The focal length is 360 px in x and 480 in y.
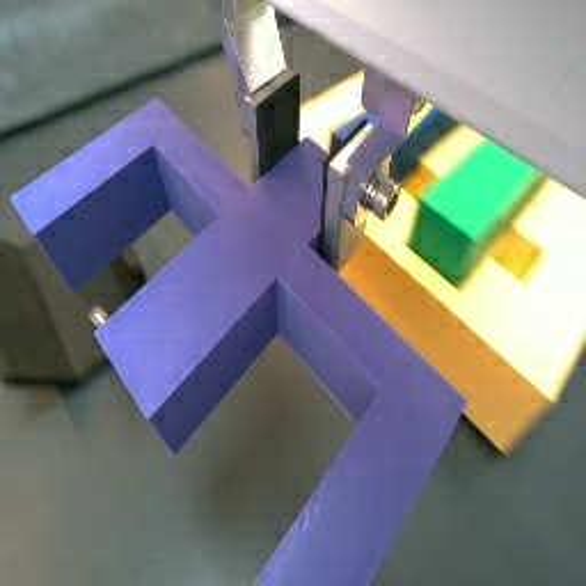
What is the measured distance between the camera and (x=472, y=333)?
19.3cm

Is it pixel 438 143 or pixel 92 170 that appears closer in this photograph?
pixel 92 170

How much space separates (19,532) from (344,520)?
188 millimetres

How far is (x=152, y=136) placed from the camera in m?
0.157

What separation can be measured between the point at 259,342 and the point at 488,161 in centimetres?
18.0

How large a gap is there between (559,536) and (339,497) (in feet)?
0.572

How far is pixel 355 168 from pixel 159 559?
0.174m

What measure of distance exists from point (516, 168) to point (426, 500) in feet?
0.528

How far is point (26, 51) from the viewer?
0.370 metres

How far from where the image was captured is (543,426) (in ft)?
0.734

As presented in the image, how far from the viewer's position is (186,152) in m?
0.153

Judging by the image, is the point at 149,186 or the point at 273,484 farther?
the point at 273,484

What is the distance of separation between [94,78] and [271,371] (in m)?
0.340

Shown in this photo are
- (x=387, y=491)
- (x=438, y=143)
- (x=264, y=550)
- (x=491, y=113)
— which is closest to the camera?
(x=491, y=113)

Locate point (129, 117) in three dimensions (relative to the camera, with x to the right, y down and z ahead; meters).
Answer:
(-0.072, -0.060, 0.163)

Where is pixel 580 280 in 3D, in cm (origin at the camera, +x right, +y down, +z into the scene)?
(17.6, -0.5, 21.2)

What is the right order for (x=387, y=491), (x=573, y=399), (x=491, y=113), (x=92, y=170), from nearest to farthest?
(x=491, y=113) → (x=387, y=491) → (x=92, y=170) → (x=573, y=399)

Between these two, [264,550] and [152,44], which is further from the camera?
[152,44]

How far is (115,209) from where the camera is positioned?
6.16 inches

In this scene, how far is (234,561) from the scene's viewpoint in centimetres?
18.3

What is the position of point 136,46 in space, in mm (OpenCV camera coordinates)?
(-178, -219, 420)

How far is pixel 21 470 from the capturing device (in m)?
0.203

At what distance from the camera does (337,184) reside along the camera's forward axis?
117mm
